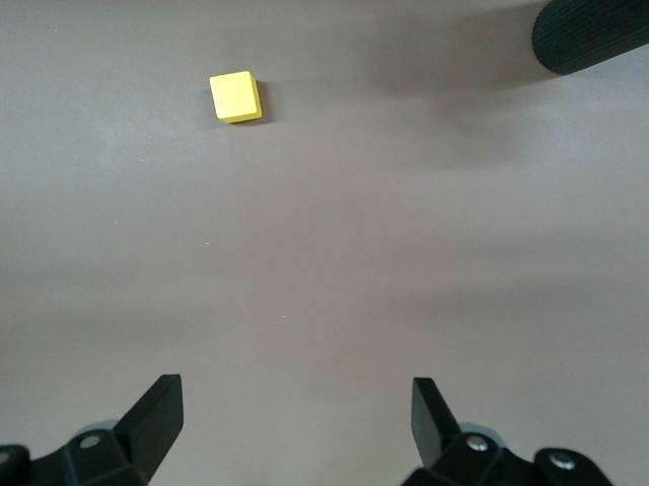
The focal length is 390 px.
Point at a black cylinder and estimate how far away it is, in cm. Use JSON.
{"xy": [578, 34], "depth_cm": 41.3}
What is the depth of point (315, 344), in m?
0.588
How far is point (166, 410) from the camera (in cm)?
13.5
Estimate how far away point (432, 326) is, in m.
0.580
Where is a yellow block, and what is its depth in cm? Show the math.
Location: (235, 93)
Edge pixels: (231, 73), (240, 120)
Size in pixels = sqrt((240 - 231)**2 + (120 - 73)**2) = 48 px
True size ~ 5.5 cm
Depth = focal length * true size / size in pixels = 390 * 5.5 / 48 = 44.7 cm
